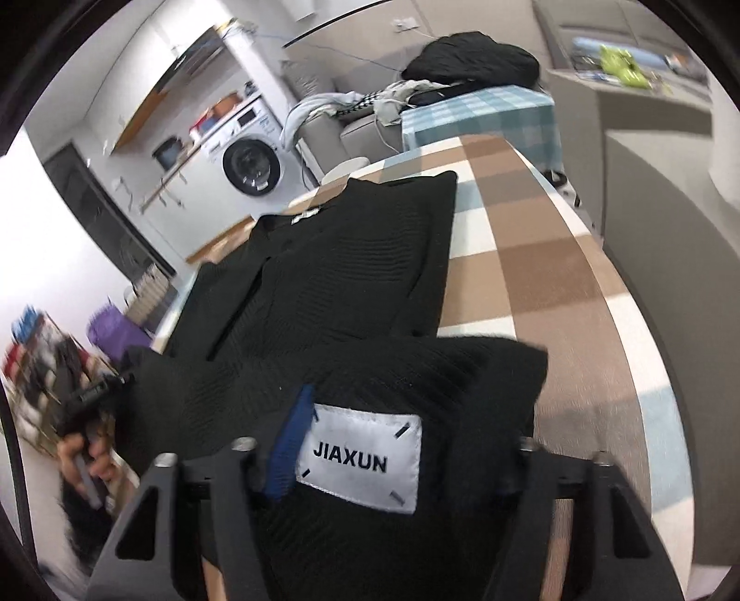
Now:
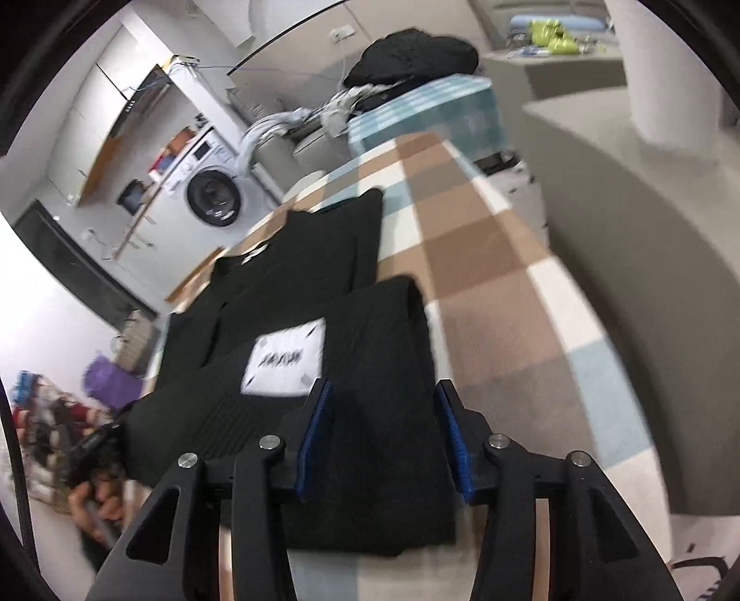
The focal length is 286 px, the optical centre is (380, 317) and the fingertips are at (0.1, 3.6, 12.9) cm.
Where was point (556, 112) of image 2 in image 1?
[641, 148]
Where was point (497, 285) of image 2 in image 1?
[574, 311]
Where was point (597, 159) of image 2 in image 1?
[674, 202]
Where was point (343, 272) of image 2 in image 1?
[412, 251]
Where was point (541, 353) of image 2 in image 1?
[612, 392]
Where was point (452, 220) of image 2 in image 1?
[527, 233]
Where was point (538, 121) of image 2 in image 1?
[621, 152]
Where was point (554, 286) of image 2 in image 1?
[629, 323]
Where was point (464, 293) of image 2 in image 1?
[540, 313]
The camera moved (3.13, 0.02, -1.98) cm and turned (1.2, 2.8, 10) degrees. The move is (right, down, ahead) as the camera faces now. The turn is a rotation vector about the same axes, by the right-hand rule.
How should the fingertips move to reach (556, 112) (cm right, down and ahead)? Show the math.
In image 1: (641, 148)
Lens distortion: too large to triangulate
Estimated depth ≈ 15.1 cm
Right of the camera ≈ 14.2 cm
Down from the camera ≈ -16.5 cm
Offset = (right, down, depth) - fingertips = (14.2, -16.5, 15.1) - (0.1, 3.6, 12.9) = (14.1, -20.1, 2.2) cm
Between the fingers? no
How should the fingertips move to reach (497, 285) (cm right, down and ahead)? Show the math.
In image 1: (574, 311)
Lens distortion: too large to triangulate
Estimated depth ≈ 15.8 cm
Right of the camera ≈ 6.9 cm
Down from the camera ≈ -1.9 cm
Offset = (right, down, depth) - fingertips = (6.9, -1.9, 15.8) - (0.1, 3.6, 12.9) = (6.8, -5.5, 2.9) cm
Between the fingers? no
